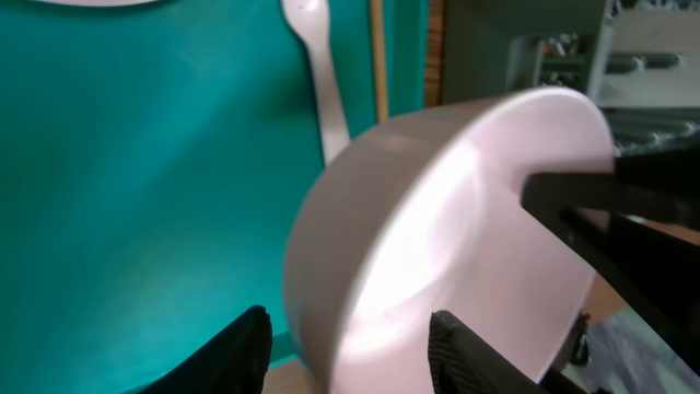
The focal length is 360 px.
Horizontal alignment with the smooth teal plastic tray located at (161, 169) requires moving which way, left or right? left
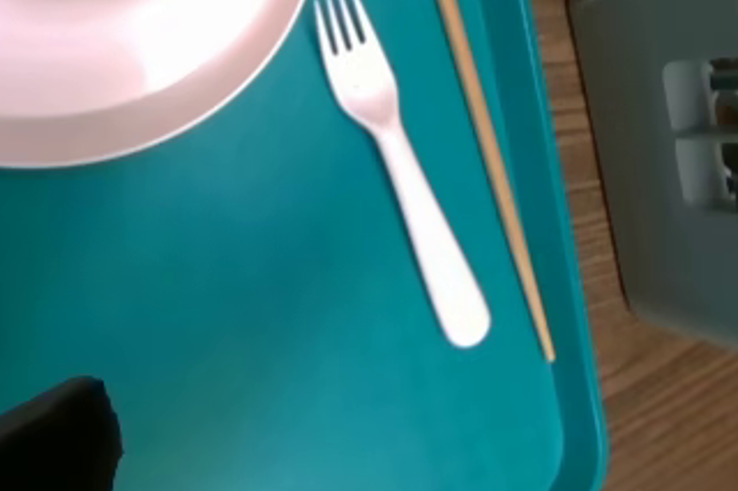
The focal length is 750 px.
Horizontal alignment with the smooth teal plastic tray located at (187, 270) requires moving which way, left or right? left
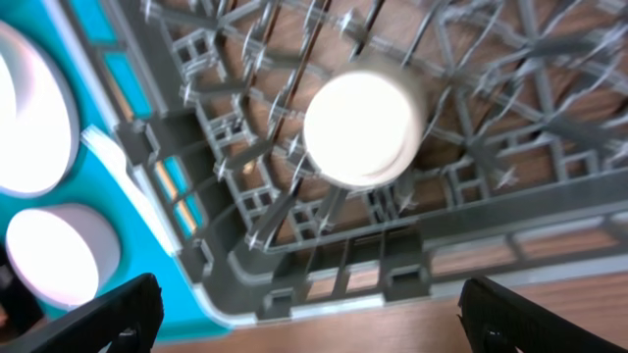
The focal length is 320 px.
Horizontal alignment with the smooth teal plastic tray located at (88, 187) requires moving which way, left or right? left
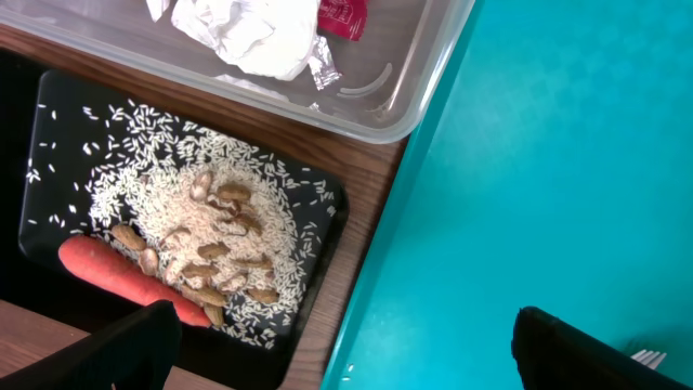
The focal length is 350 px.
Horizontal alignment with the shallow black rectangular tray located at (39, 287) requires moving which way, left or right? left
